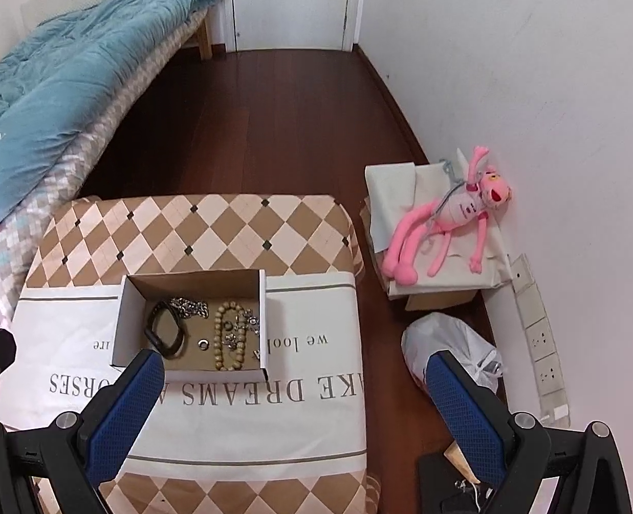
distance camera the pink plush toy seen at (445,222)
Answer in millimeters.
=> 817 mm
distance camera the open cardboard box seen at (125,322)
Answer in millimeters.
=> 327 mm
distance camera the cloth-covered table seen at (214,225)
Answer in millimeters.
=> 483 mm
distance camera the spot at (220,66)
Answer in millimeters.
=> 1782 mm
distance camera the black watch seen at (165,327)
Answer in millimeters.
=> 384 mm
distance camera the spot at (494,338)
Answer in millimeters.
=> 797 mm
